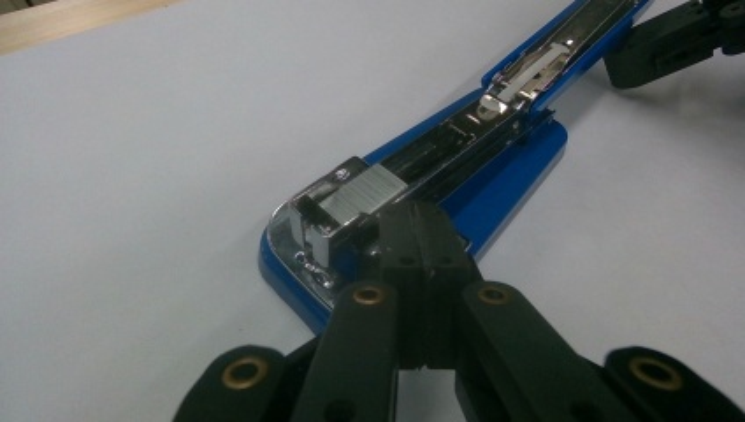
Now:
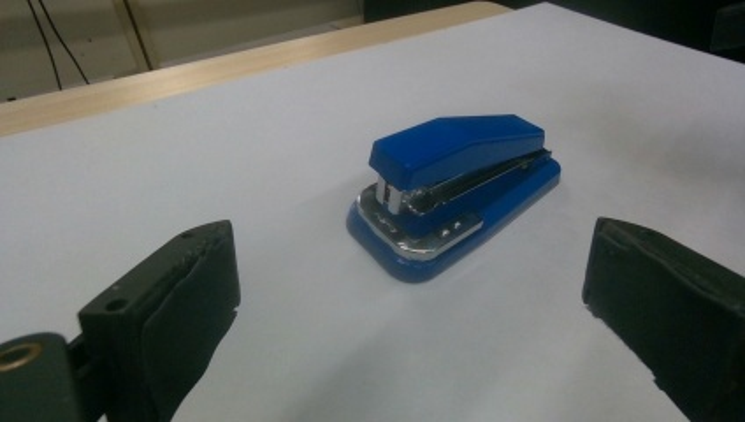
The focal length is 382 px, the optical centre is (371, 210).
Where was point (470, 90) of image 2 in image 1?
[429, 24]
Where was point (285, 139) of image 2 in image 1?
[164, 124]
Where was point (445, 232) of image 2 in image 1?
hidden
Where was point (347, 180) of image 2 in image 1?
[259, 184]
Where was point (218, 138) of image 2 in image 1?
[55, 131]
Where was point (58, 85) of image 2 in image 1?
out of view
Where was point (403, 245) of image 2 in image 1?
hidden
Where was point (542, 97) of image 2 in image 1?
[524, 27]
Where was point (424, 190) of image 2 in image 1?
[368, 216]
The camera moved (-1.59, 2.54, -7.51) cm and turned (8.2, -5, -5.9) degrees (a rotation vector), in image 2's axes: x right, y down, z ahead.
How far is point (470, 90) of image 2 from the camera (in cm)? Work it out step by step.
Match in image 1: (429, 24)
Lens distortion: small
Without the rotation = (429, 24) rotated by (-8.2, 5, 5.9) degrees = (475, 93)
Disparity in x = 475 − 470 = 5 px, too small to triangulate
Depth ≈ 31.8 cm
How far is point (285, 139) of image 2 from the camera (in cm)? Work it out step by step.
Match in image 1: (164, 124)
Lens distortion: small
Without the rotation = (164, 124) rotated by (-8.2, 5, 5.9) degrees = (216, 165)
Disparity in x = 216 − 285 = -69 px
Pixels from centre = 216 − 371 = -155 px
Depth = (focal length × move right − pixels from centre × move ahead) ÷ disparity = (382 × (-1.59) − (-155) × (-7.51)) ÷ (-69) = (-607.38 − 1164.05) ÷ (-69) = -1771.43 ÷ (-69) = 25.7 cm
